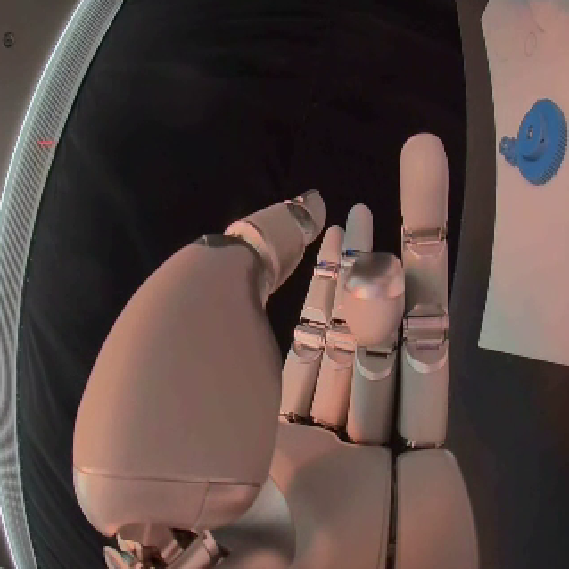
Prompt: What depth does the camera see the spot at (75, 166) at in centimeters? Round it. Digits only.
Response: 76

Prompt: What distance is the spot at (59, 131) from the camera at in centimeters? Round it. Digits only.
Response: 81

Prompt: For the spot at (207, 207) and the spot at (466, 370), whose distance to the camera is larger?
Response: spot at (207, 207)

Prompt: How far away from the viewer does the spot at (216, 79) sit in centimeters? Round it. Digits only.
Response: 63

